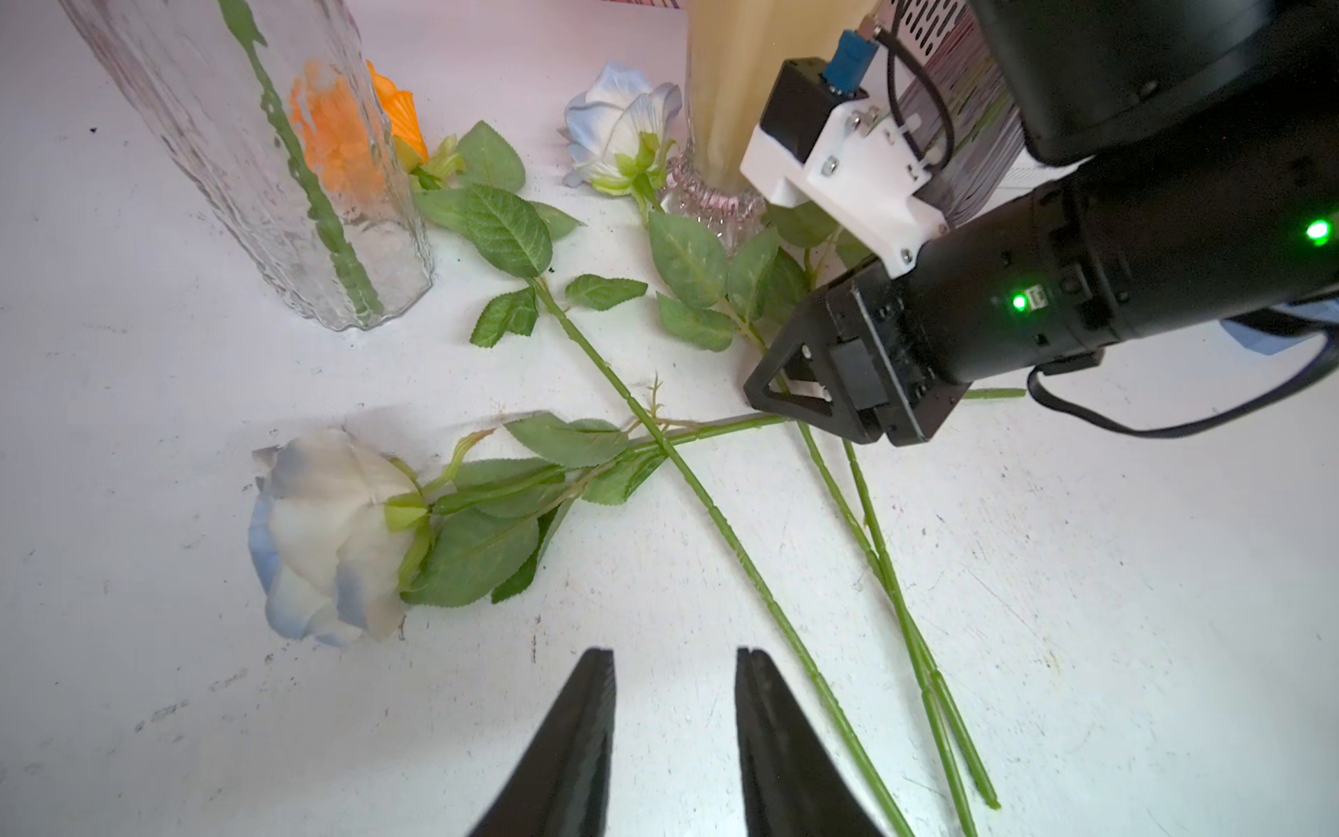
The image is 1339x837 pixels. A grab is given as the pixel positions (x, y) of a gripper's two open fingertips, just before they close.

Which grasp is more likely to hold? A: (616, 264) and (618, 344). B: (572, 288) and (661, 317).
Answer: A

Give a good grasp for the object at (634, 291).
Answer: [[605, 331], [607, 272]]

